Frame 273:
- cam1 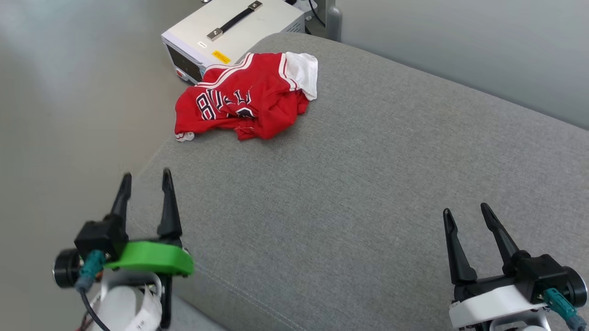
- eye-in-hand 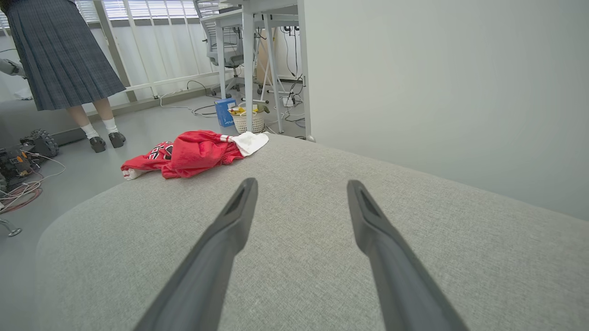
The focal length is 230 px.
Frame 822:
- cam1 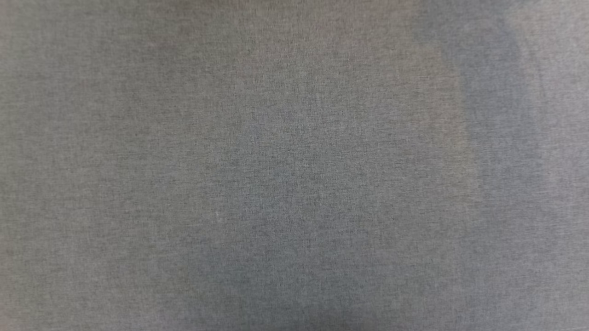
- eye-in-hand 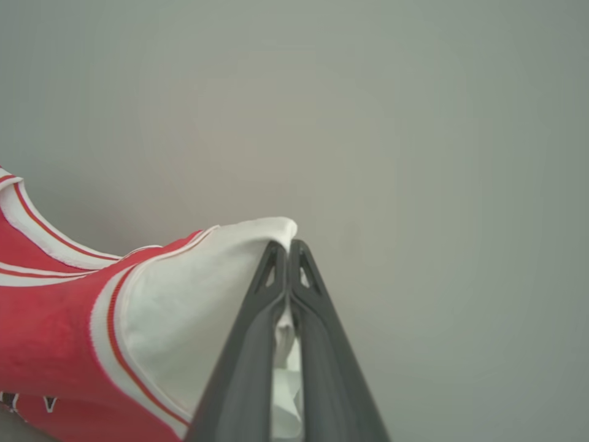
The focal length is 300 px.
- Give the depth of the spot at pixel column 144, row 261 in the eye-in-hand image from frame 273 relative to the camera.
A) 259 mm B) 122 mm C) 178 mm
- A)
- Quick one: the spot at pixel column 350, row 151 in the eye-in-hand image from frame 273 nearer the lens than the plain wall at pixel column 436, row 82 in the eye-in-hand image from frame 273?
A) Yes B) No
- B)
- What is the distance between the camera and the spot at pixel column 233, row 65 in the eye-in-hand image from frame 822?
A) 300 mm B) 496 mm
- A)
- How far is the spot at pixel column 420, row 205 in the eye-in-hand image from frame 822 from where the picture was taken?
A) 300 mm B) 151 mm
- A)
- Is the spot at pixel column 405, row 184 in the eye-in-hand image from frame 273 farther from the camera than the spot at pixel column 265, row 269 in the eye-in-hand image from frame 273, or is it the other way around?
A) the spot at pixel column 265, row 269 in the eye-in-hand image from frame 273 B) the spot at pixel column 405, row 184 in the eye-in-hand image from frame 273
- B)
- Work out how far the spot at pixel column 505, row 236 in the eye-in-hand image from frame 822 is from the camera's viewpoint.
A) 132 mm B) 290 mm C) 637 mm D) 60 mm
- B)
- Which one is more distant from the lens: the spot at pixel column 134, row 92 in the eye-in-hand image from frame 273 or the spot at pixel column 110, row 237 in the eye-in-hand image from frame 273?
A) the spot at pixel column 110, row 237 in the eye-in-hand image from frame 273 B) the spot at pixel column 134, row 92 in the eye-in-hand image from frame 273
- B)
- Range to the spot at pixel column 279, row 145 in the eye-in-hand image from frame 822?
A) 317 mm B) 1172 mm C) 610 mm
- A)
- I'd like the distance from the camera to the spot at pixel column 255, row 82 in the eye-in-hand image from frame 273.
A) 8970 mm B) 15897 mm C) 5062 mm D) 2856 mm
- D)
